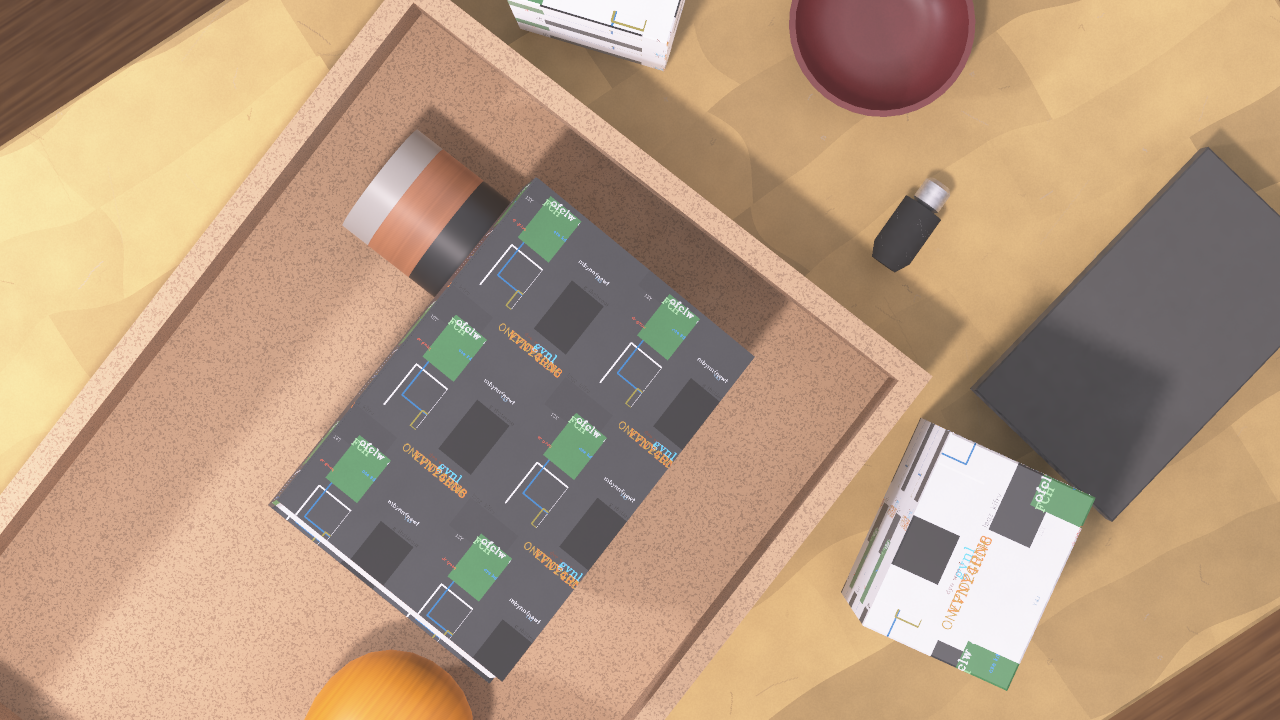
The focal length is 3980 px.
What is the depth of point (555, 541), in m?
1.77
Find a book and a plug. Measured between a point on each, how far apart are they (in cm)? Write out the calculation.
Book: at (512, 431), depth ≈ 176.7 cm
Plug: at (910, 225), depth ≈ 185.6 cm
Gap across the image ≈ 20.6 cm
Depth gap = 185.6 - 176.7 = 8.9 cm
Straight-line distance = sqrt(gap across the image^2 + depth gap^2) = sqrt(20.6^2 + 8.9^2) = 22.4 cm
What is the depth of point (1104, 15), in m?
1.88
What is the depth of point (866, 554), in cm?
183.3
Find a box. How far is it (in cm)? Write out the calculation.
Position in the image: (1147, 337)
Edge pixels: (1087, 266), (1227, 400)
Apparent span = sqrt((1227 - 1087)^2 + (400 - 266)^2) = 194 px
Actual span ≈ 9.0 cm
Distance = focal length * actual span / apparent span = 3980 * 9.0 / 194 = 184.6 cm
